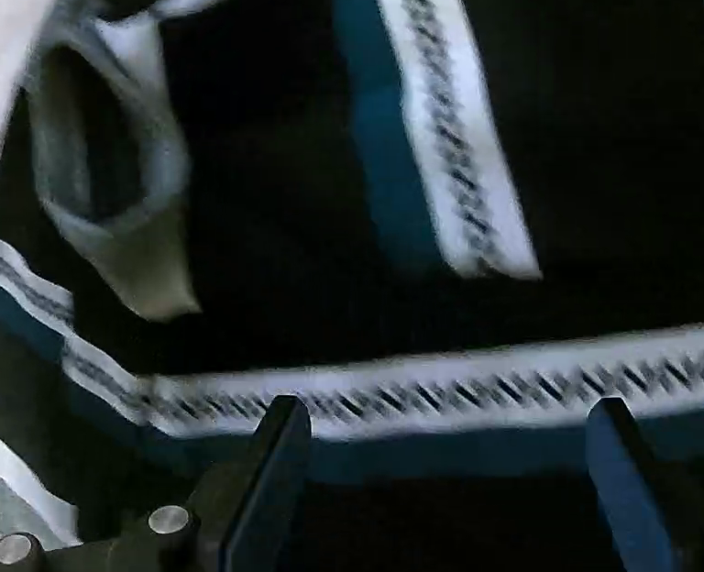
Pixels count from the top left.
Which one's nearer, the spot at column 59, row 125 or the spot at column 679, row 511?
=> The spot at column 679, row 511
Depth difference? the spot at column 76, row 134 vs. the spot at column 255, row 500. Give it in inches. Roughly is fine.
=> 5 inches
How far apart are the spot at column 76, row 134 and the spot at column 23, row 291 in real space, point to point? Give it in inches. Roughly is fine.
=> 3 inches
